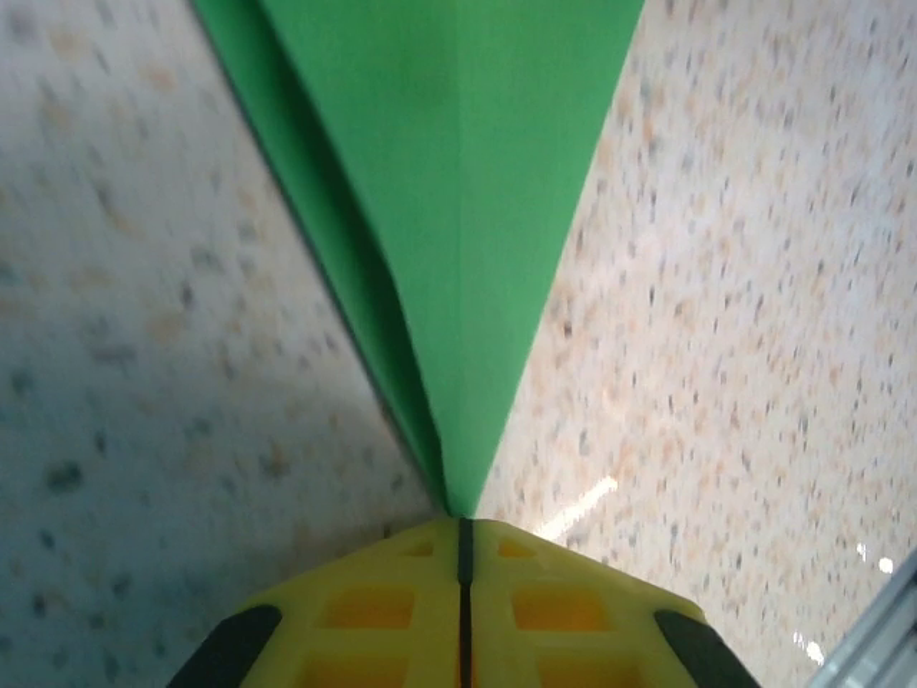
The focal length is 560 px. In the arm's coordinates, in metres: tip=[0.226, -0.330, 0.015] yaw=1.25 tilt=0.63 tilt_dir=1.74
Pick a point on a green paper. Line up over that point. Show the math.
Green paper: at (427, 128)
Spot straight below the gripper: (455, 538)
Error right in the image ≈ -0.006 m
Error up in the image ≈ 0.065 m
Image right, in the arm's axes = (cos(yaw), sin(yaw)) = (cos(1.25), sin(1.25)) = (0.315, 0.949)
Image up, in the arm's axes = (-sin(yaw), cos(yaw)) = (-0.949, 0.315)
Move = error right × image right + error up × image up = -0.006 × (0.315, 0.949) + 0.065 × (-0.949, 0.315) = (-0.064, 0.015) m
Goal = tip + move = (0.226, -0.330) + (-0.064, 0.015) = (0.162, -0.315) m
Length of the move = √((-0.064)² + 0.015²) = 0.066 m
Lined up before the move (within 0.02 m)? 0.066 ≥ 0.02, so no
